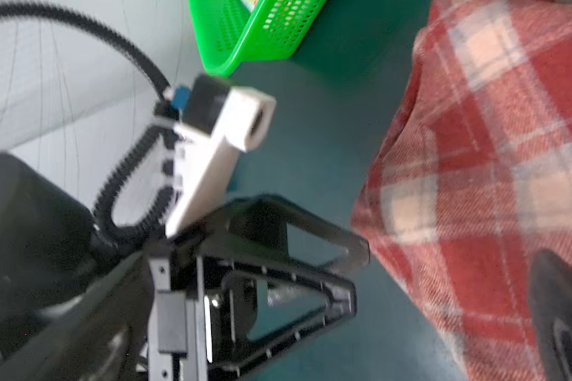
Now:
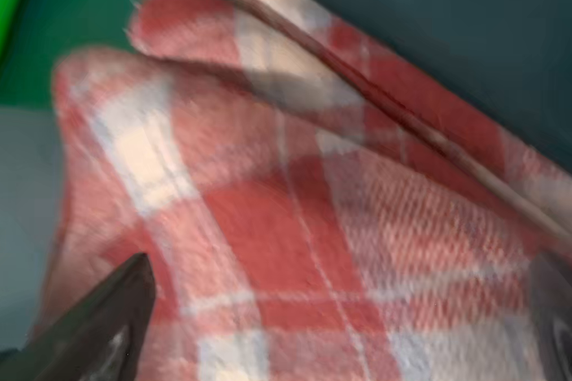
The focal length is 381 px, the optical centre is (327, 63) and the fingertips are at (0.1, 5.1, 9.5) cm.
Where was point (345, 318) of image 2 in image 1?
out of view
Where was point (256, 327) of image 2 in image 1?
[568, 141]
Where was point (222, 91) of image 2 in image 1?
[540, 2]
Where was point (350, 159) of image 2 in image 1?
out of view
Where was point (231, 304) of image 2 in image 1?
[545, 133]
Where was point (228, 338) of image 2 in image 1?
[546, 154]
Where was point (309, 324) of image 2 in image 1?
out of view
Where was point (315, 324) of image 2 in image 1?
out of view
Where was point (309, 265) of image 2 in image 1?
out of view
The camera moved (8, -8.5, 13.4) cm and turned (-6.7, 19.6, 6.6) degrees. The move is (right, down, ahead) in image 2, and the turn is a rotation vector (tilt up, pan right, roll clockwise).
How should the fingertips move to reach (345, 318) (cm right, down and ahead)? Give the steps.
Same point in image 1: out of view, so can't triangulate
Depth ≈ 11.3 cm
Right of the camera ≈ 0.6 cm
Down from the camera ≈ 7.1 cm
From the fingertips = (right, down, depth) − fingertips = (0.6, 7.1, 11.3) − (0.1, 5.1, 9.5) = (0.5, 2.0, 1.8) cm
Between the fingers? no
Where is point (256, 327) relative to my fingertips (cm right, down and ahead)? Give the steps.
Same point in image 1: (568, 141)
Lens distortion: small
With the camera's turn undone = (568, 141) rotated by (6.7, -19.6, -6.6) degrees = (415, 71)
Shift in y = 71 − 327 = -256 px
Pixels from centre = 71 − 63 = 8 px
Depth = (focal length × move down − pixels from centre × move ahead) ÷ shift = (381 × (-8.5) − 8 × 13.4) ÷ (-256) = (-3238.5 − 107.2) ÷ (-256) = -3345.7 ÷ (-256) = 13.1 cm
Right of the camera ≈ -2.5 cm
Down from the camera ≈ 8.5 cm
From the fingertips = (right, down, depth) − fingertips = (-2.5, 8.5, 13.1) − (0.1, 5.1, 9.5) = (-2.6, 3.4, 3.6) cm
Between the fingers? no
